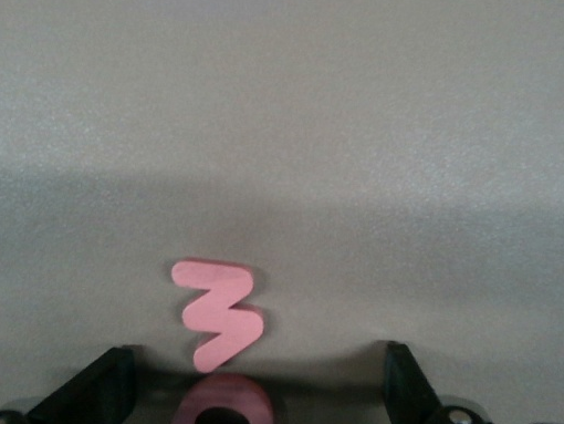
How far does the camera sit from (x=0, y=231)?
13.7 centimetres

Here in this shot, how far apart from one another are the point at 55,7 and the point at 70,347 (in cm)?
11.0

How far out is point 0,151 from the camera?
0.137m

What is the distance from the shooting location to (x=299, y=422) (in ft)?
0.470

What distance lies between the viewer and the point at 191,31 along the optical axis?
0.138 meters

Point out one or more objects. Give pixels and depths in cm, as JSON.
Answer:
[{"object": "lighter pink zigzag letter", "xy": [218, 312], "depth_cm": 13.5}, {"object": "dark pink round letter", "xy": [223, 421], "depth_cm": 14.1}]

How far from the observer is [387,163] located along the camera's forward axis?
0.142 metres

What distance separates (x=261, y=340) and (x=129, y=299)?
1.77 inches

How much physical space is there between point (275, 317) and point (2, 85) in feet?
0.379

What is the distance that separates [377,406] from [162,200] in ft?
0.325

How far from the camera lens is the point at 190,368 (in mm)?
141

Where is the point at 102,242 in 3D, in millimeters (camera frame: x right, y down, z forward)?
(-58, 10, 139)

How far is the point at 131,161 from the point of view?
138 mm

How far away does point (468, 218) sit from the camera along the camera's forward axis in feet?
0.470

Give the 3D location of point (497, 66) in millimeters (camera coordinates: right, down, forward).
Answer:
(73, -49, 142)
